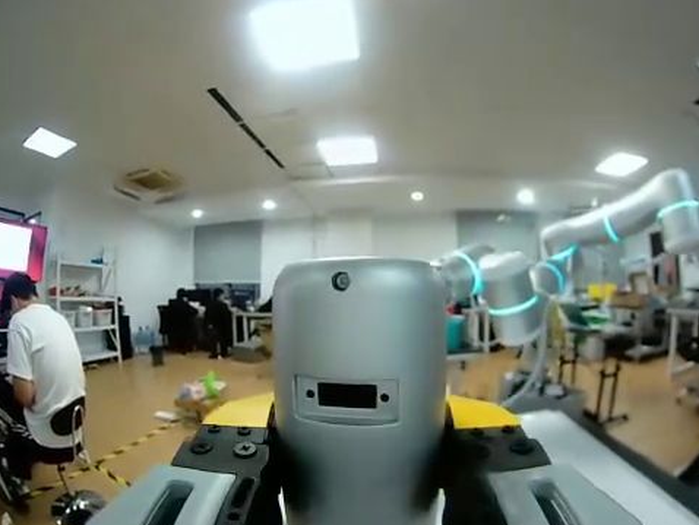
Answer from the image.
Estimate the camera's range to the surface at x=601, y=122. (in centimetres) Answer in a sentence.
Relative to the camera, the surface at x=601, y=122 sits at a depth of 207.9 cm.

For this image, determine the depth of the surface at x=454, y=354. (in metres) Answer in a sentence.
In this image, the depth of the surface at x=454, y=354 is roughly 1.463 m.

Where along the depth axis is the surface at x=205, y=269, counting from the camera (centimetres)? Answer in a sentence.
The distance from the camera to the surface at x=205, y=269 is 566.8 cm.

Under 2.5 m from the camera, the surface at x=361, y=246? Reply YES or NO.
NO

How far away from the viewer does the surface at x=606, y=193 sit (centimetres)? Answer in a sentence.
The depth of the surface at x=606, y=193 is 372.9 cm.

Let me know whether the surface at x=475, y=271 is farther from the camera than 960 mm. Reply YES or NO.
NO

